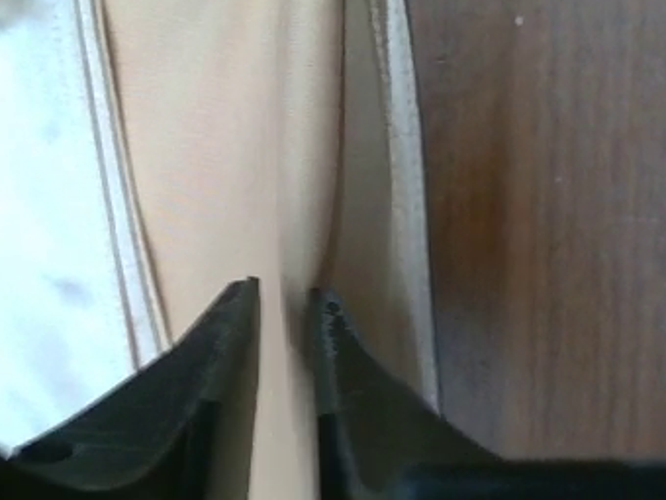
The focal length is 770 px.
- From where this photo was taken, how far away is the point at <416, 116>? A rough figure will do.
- I'd estimate 17 centimeters.
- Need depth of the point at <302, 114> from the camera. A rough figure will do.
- 17 centimeters, roughly.
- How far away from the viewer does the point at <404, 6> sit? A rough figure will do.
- About 16 centimeters.
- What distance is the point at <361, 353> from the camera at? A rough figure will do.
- About 11 centimeters.
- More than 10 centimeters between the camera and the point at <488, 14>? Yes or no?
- yes
